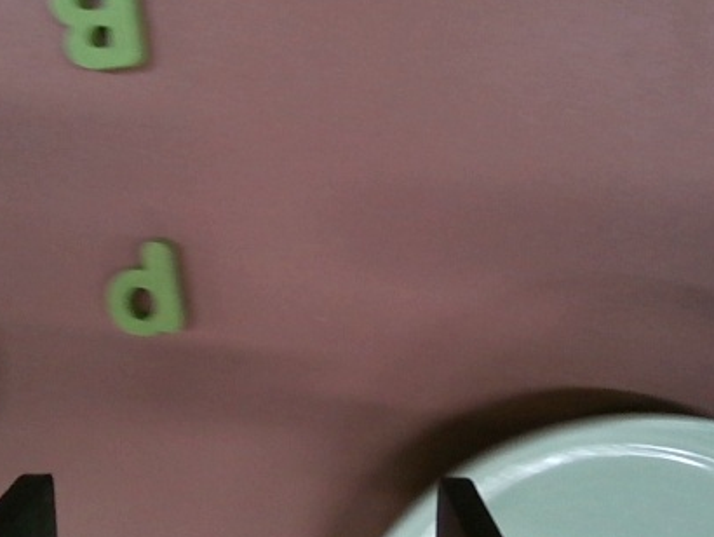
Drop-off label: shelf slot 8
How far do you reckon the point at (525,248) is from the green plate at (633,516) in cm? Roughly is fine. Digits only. 11
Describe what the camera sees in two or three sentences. Two green letter-shaped pieces lie on a dull pinkish surface, one of them cut off by the top edge of the photo. Part of a pale, round-edged dish shows in the bottom right corner. Two dark gripper tips poke in at the bottom edge.
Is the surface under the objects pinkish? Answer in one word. Yes
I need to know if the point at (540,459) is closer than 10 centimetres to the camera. No.
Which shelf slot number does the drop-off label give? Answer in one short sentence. The label gives shelf slot 8.
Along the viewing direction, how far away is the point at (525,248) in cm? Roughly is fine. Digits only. 23
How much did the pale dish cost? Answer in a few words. Can't tell from the photo.
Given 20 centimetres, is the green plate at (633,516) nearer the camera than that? No.
